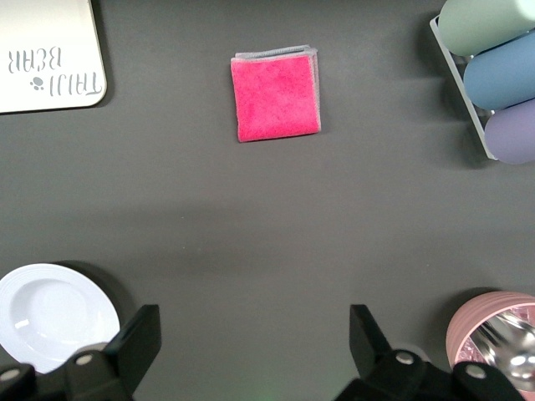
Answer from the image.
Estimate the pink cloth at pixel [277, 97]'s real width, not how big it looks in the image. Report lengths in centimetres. 11.9 cm
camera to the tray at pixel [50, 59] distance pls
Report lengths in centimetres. 46.8 cm
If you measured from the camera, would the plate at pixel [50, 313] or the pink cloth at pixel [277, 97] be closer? The pink cloth
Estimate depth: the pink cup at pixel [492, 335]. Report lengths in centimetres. 51.1 cm
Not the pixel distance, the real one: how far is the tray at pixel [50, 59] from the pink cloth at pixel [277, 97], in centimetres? 33.6 cm
